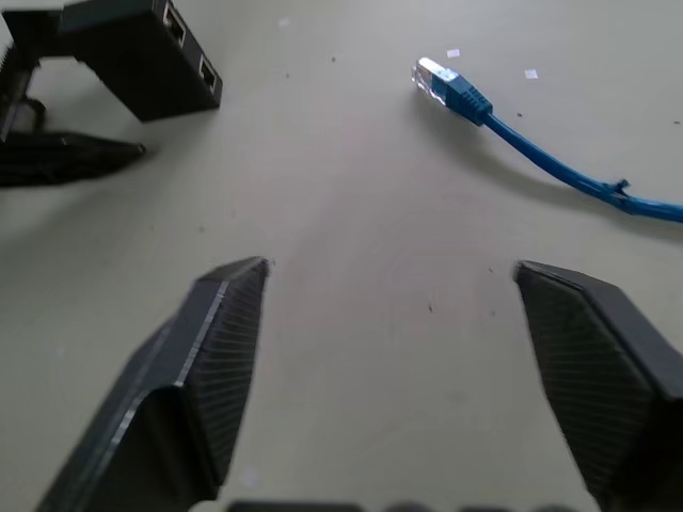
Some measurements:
(1) What depth would a depth sensor at the camera report for point x=548, y=345? Use a full sentence.
Solution: Looking through the camera, point x=548, y=345 is about 3.4 inches away.
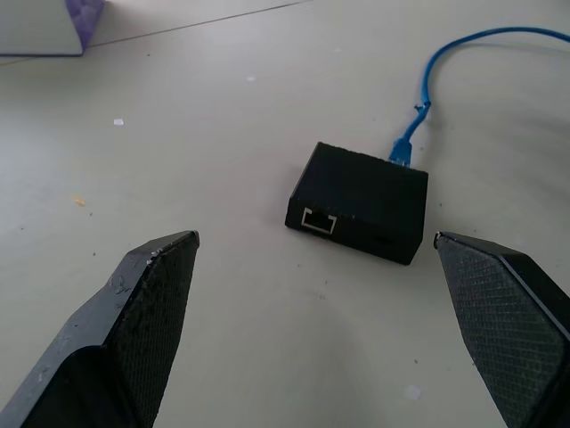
(2) What depth would a depth sensor at the camera report for point x=175, y=29? Use a full sentence.
Solution: Looking through the camera, point x=175, y=29 is about 11.1 inches away.
